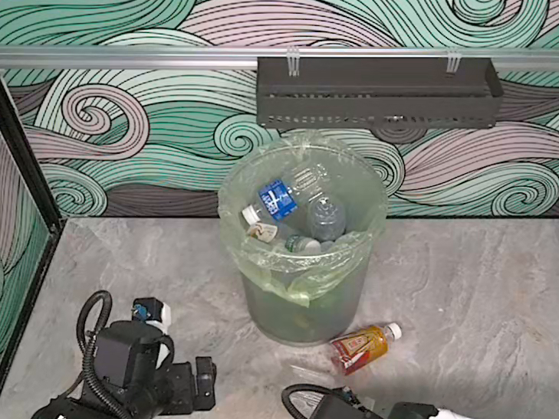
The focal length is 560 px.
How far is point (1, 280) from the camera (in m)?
1.07
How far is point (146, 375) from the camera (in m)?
0.59
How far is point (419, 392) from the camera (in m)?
0.97
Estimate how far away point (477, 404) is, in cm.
94.9
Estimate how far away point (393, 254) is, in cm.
117.1
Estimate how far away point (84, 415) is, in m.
0.53
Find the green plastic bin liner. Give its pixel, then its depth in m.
(357, 176), 0.944 m
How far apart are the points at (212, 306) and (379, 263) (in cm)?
35.4
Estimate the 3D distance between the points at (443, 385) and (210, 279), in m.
0.49
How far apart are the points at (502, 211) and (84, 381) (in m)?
1.01
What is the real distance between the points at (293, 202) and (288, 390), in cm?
35.1
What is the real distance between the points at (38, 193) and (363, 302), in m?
0.72
